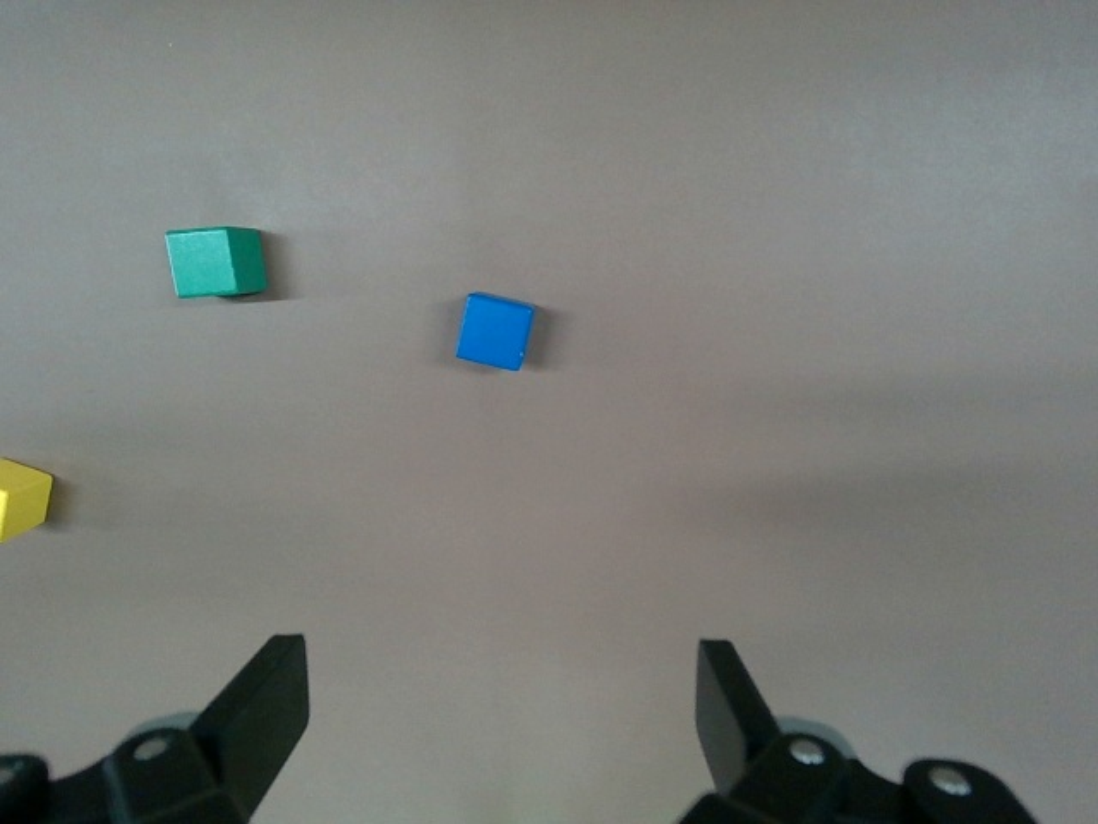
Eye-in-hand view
Going left to right through the image, is the yellow cube located at (24, 488) the first of the green cube located at (215, 261) and the yellow cube located at (24, 488) you would count?
A: no B: yes
Answer: B
In the camera image, which way should you move to go from the yellow cube located at (24, 488) toward the blue block located at (498, 325), left or right?
A: left B: right
Answer: B
Someone meant to say 'the right one' of the blue block located at (498, 325) and the green cube located at (215, 261), as the camera sees them, but said 'the left one' by mistake. Which did they intend, the blue block located at (498, 325) or the green cube located at (215, 261)?
A: the blue block B: the green cube
Answer: A
